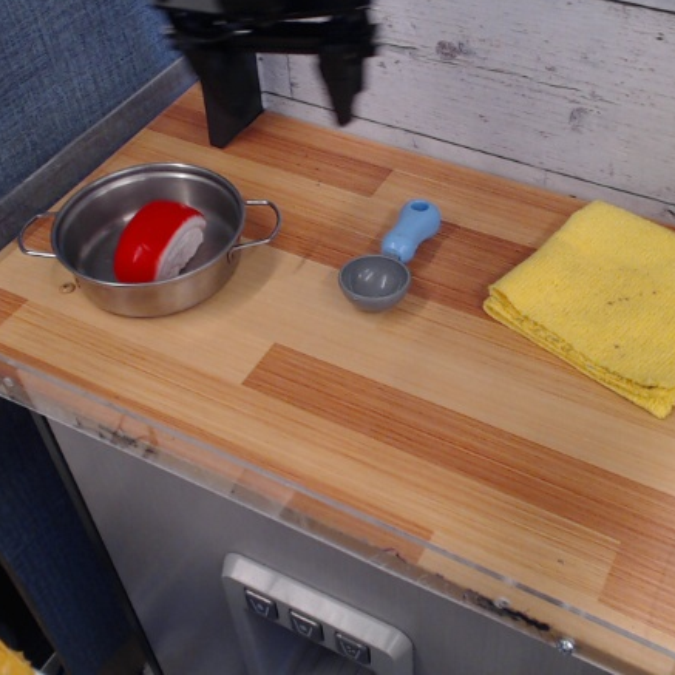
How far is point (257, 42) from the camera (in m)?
0.423
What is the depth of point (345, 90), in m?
0.425
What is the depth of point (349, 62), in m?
0.411
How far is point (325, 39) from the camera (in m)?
0.406
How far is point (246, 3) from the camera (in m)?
0.395
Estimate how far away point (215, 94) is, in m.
0.448
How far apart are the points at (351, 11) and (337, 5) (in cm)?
0.7
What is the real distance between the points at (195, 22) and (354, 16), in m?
0.075
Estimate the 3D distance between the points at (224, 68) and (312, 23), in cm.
5.2
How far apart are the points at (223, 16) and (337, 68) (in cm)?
5.4
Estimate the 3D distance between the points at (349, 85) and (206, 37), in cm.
6.9
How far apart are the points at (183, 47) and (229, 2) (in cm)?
3.8
